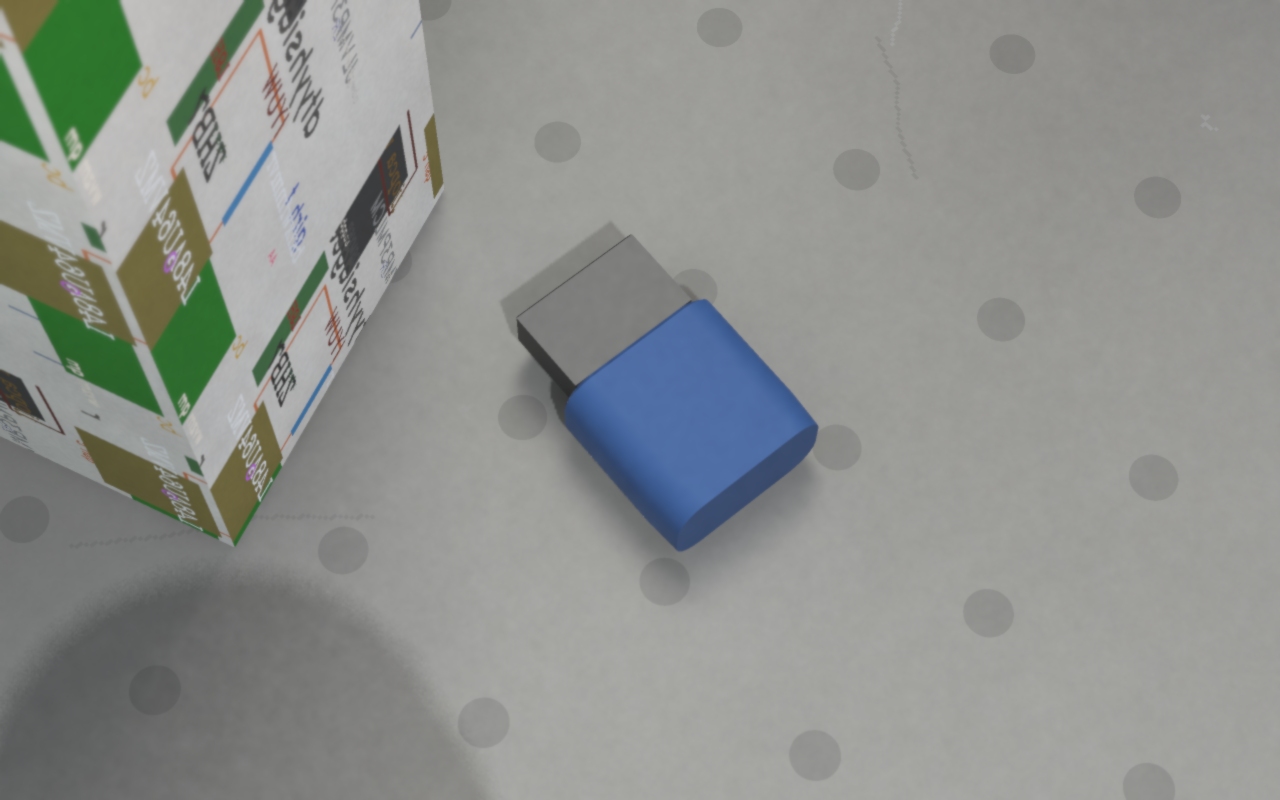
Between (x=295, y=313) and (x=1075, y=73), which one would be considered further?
(x=1075, y=73)

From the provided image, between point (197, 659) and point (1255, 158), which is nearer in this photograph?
point (197, 659)

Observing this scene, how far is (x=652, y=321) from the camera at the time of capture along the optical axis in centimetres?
34.0

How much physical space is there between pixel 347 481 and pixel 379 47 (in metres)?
0.07

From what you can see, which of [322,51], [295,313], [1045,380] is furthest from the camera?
[1045,380]

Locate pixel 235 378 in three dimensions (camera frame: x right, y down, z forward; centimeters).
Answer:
(-5.2, -0.3, 30.9)

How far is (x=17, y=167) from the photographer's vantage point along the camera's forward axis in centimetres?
24.2

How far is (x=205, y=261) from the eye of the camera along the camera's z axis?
281 mm

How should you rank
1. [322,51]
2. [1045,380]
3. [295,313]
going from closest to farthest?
[322,51] < [295,313] < [1045,380]

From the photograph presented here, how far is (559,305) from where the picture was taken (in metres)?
0.34

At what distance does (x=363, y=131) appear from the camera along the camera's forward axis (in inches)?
12.41

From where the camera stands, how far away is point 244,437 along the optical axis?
0.32 meters

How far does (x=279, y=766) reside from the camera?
12.91 inches

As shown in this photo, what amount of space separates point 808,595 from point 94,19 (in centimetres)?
15.0

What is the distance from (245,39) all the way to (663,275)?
94mm

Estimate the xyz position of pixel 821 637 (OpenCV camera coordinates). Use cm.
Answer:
(2.6, 3.4, 33.6)

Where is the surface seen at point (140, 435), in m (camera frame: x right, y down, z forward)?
(-0.065, 0.005, 0.310)

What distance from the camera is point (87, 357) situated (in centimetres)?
29.0

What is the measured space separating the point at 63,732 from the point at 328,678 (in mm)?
37

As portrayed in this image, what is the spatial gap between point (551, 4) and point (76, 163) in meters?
0.15

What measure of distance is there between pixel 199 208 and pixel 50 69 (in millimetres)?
51

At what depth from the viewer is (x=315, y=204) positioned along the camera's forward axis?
0.31 meters

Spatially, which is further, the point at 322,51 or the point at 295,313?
the point at 295,313
